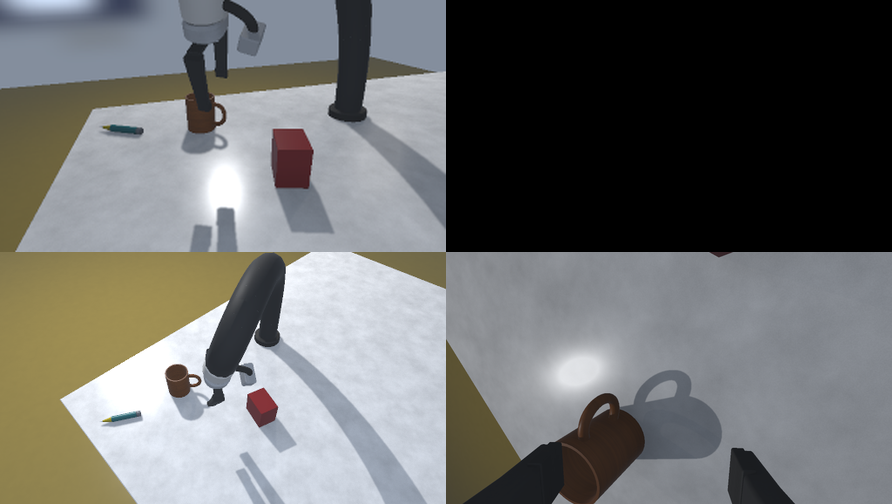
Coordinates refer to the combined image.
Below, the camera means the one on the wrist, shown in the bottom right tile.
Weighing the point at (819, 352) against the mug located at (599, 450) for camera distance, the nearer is the point at (819, 352).
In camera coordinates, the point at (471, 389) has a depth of 2166 millimeters.
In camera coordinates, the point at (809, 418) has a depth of 204 millimeters.
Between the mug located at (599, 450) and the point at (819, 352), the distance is 198 millimeters.
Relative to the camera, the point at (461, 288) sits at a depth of 345 millimeters.
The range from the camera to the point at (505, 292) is 310 millimeters.
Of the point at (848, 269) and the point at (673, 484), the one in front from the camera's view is the point at (848, 269).
